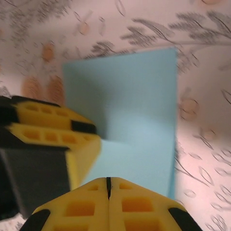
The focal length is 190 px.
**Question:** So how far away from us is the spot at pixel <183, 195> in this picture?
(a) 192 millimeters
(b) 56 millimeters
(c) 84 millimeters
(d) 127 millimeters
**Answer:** d

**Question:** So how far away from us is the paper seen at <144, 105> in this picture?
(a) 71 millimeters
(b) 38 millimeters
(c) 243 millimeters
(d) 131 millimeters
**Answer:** d

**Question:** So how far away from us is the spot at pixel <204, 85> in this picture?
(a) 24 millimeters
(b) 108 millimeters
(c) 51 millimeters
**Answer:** b

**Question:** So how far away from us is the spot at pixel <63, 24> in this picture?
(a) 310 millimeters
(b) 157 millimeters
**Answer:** b

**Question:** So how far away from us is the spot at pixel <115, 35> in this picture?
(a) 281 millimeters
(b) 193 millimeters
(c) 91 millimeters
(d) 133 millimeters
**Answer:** d

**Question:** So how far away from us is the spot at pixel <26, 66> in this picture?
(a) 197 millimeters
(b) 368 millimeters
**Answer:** a

